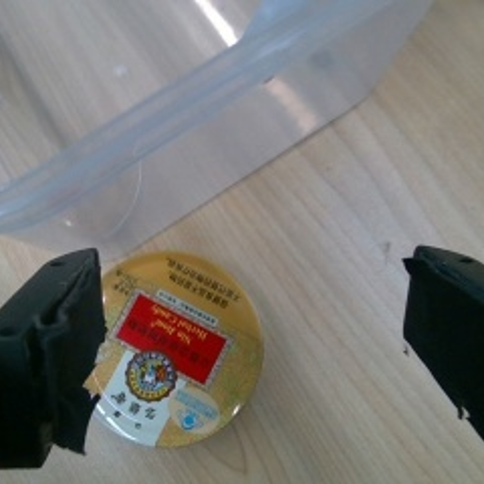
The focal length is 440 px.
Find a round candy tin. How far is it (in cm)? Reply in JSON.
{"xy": [174, 378], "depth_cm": 15.4}
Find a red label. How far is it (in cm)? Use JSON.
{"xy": [156, 329], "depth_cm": 15.7}
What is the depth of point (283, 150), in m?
0.192
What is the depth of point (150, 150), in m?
0.097
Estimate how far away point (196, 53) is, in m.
0.204
